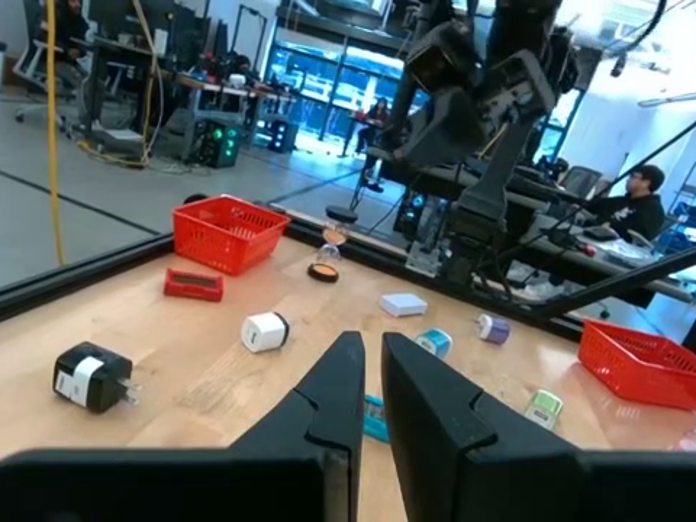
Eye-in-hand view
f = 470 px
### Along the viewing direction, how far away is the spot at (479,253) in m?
Roughly 0.750 m

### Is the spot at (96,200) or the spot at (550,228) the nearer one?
The spot at (550,228)

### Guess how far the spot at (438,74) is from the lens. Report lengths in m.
Roughly 0.464 m

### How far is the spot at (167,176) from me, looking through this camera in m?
Roughly 3.963 m

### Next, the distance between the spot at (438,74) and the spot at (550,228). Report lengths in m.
Roughly 0.768 m

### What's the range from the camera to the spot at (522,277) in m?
Roughly 1.097 m

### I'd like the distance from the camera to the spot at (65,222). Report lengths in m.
Roughly 2.598 m

